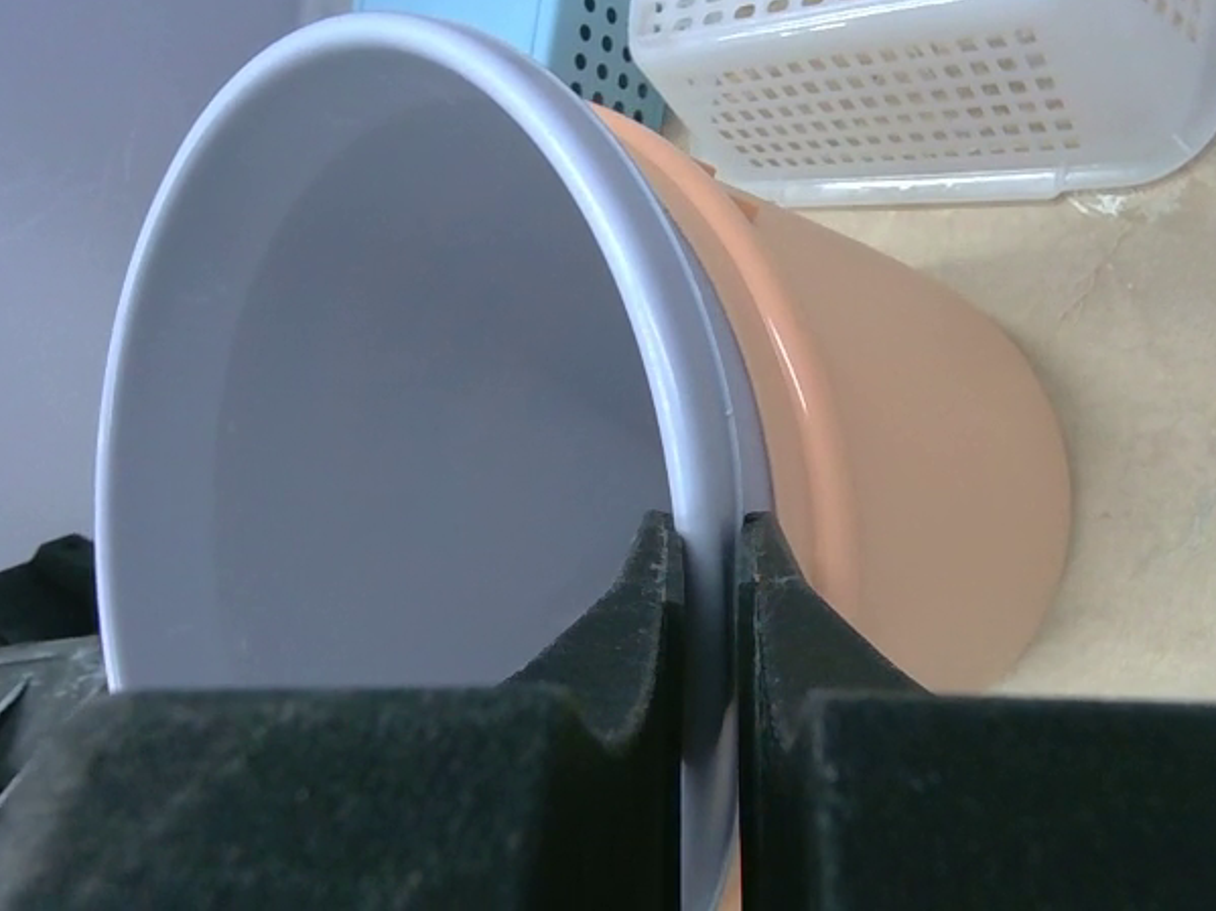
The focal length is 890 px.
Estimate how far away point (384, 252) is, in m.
0.24
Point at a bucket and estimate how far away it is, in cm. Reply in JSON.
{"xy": [476, 343], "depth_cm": 26.0}
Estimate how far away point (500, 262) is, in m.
0.24
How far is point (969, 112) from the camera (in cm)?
35.1
